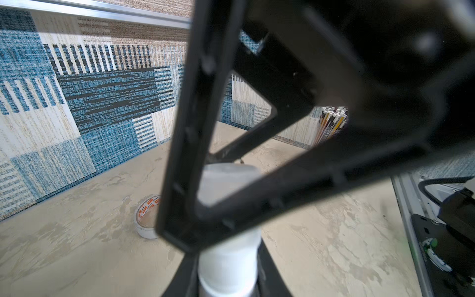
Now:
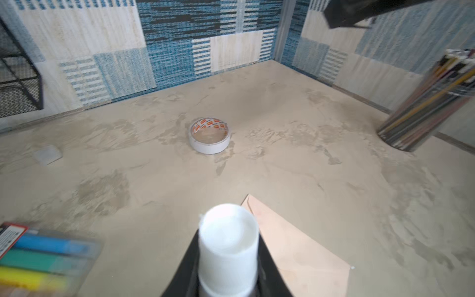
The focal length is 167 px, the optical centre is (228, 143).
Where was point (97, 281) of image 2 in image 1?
out of view
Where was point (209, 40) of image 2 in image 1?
[150, 116]
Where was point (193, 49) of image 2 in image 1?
[134, 127]
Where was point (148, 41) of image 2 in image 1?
[82, 130]
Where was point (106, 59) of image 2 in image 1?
[29, 159]
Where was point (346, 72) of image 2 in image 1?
hidden
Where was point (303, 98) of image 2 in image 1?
hidden
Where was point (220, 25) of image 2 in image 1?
[159, 102]
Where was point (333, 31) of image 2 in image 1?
[254, 94]
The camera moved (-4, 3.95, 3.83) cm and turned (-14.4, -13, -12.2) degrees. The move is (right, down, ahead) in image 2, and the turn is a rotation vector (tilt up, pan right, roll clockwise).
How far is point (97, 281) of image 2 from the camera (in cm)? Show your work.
Match in image 1: out of view, so can't triangulate
Depth ≈ 19.9 cm
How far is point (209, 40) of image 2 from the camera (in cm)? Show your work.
Match in image 1: (150, 116)
Lens distortion: small, but non-square pixels can throw off triangulation
Depth ≈ 56.5 cm
